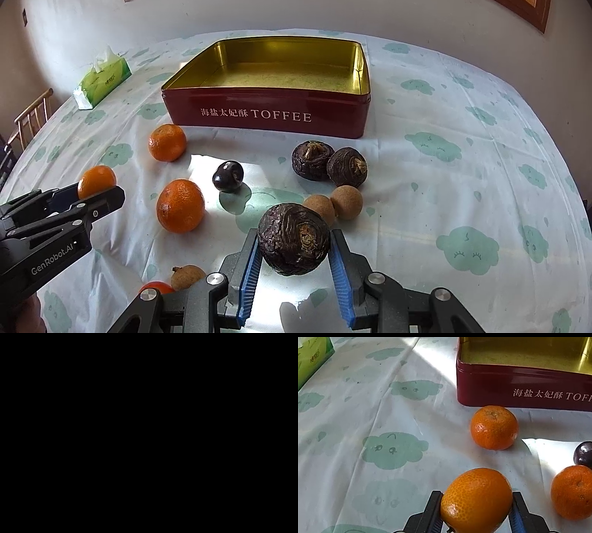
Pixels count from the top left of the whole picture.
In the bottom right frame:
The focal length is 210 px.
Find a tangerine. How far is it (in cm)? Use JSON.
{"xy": [475, 504], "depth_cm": 9.6}
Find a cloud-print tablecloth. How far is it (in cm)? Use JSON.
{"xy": [338, 456], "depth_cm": 17.7}
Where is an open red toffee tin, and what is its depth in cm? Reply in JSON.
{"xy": [542, 388], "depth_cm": 20.4}
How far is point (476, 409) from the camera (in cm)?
22.3
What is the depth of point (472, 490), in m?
0.100
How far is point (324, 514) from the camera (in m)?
0.138
